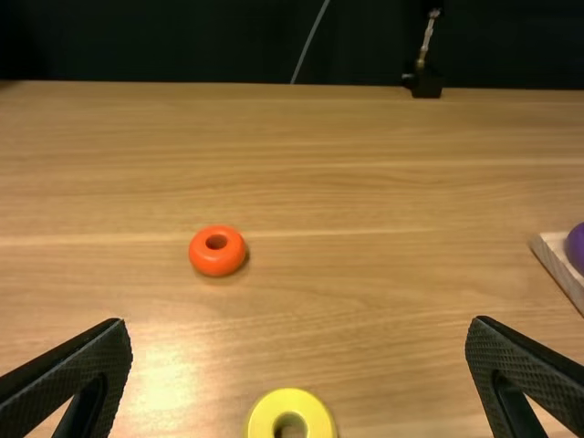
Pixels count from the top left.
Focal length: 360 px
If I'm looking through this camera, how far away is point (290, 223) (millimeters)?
~321 millimeters
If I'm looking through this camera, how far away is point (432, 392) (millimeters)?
~211 millimeters
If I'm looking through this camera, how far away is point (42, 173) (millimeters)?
~358 millimeters
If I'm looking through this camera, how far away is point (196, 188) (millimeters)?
~353 millimeters
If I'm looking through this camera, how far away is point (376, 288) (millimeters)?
~269 millimeters
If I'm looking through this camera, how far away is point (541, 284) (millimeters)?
~281 millimeters
